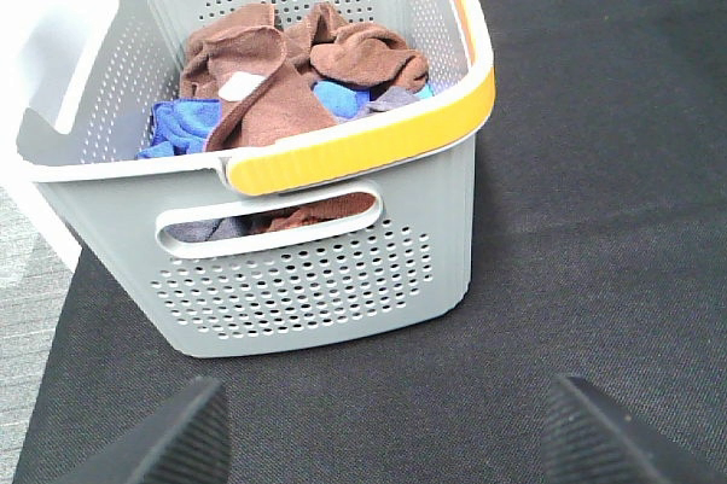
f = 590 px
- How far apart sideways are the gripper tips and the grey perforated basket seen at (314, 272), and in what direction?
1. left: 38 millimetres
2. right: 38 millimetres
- 1
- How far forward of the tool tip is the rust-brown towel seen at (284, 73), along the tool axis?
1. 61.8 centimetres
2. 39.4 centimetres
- 2
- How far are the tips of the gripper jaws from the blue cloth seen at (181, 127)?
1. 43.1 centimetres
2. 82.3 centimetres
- 1
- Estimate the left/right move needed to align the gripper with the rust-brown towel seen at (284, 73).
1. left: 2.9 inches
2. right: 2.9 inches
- 1
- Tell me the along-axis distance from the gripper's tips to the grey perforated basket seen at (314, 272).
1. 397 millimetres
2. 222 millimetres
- 2
